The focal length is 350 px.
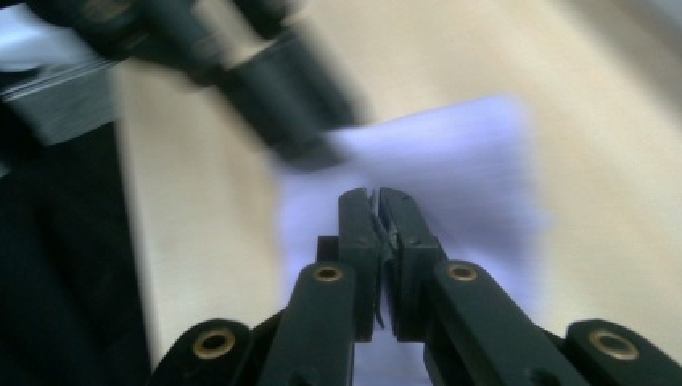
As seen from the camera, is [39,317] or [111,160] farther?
[111,160]

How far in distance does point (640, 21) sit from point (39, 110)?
1.358 meters

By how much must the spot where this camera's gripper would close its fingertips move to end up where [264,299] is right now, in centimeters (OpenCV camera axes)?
(-3.7, 3.3, 1.8)

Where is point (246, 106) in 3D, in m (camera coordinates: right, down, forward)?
(-0.026, -0.023, 0.096)

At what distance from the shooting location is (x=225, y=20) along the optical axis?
0.651 ft

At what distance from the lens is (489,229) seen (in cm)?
13.5

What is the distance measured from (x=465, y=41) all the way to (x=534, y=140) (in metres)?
0.065

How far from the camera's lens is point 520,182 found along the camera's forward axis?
5.61 inches

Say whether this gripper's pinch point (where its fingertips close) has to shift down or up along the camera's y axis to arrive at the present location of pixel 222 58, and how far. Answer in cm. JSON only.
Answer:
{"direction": "up", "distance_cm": 4.1}

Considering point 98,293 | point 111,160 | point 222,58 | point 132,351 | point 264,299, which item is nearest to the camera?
point 222,58

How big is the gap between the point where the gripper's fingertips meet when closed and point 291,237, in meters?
0.036

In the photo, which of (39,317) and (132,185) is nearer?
(132,185)

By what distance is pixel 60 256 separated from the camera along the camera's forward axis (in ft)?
0.806

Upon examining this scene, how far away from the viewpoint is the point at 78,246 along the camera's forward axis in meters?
0.252

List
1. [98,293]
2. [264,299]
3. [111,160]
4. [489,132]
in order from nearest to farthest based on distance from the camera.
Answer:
[264,299] < [489,132] < [98,293] < [111,160]

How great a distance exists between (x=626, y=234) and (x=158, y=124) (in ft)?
0.675

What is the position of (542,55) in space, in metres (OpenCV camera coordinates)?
(0.100, -0.068, 0.172)

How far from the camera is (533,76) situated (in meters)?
0.167

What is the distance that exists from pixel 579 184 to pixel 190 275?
16.0cm

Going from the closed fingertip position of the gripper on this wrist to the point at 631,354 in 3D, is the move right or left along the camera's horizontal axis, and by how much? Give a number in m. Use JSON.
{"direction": "right", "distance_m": 0.033}

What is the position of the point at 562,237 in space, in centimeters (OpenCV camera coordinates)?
(8.5, 1.7, 13.3)

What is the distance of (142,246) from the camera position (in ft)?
0.465

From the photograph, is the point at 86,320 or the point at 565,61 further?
the point at 86,320

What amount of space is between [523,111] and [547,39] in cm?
5.0

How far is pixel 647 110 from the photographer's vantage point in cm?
15.5

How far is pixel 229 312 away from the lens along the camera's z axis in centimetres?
12.9

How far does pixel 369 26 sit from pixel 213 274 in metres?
0.147
